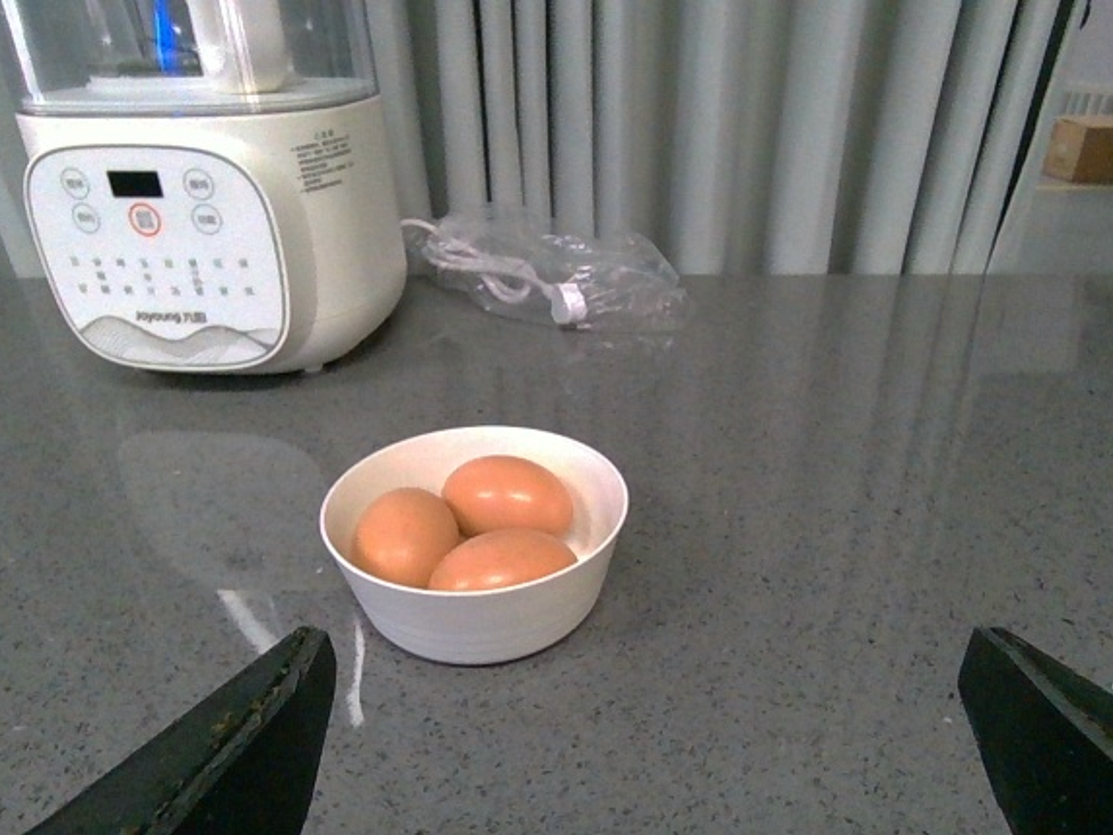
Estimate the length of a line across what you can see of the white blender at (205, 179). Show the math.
Real span: about 21.2 cm
Opposite edges: (26, 200), (386, 158)
Span in the image = sqrt((386 - 26)^2 + (200 - 158)^2) = 362 px
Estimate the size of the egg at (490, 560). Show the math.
Real span: about 4.9 cm
Opposite edges: (433, 572), (566, 545)
Span in the image = sqrt((566 - 433)^2 + (572 - 545)^2) = 136 px
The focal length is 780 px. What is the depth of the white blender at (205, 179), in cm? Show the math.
Depth = focal length * real span / span in the image = 780 * 21.2 / 362 = 45.7 cm
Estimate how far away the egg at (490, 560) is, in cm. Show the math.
Depth = focal length * real span / span in the image = 780 * 4.9 / 136 = 28.1 cm
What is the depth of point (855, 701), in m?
0.271
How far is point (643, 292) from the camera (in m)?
0.585
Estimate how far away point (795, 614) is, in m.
0.310
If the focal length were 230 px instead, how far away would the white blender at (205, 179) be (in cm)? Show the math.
Depth = focal length * real span / span in the image = 230 * 21.2 / 362 = 13.5 cm
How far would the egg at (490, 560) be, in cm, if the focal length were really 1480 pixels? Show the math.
Depth = focal length * real span / span in the image = 1480 * 4.9 / 136 = 53.3 cm
